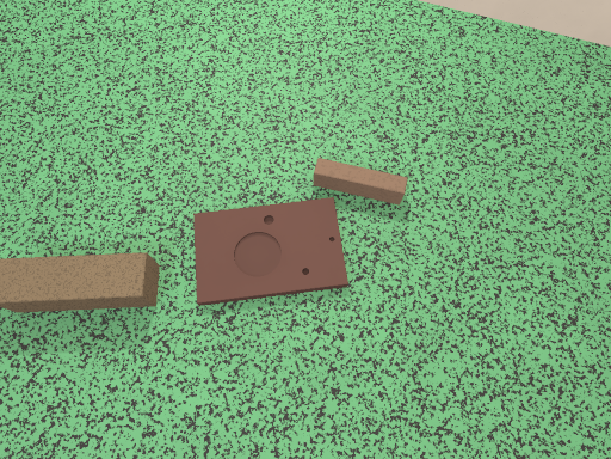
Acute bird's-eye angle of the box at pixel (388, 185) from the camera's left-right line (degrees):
14°
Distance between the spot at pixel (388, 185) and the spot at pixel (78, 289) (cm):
30.3cm
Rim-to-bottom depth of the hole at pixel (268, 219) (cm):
0.6cm
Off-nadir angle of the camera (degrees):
22°
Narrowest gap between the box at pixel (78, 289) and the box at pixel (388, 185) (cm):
17.7cm
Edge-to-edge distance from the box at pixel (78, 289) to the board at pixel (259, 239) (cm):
3.7cm
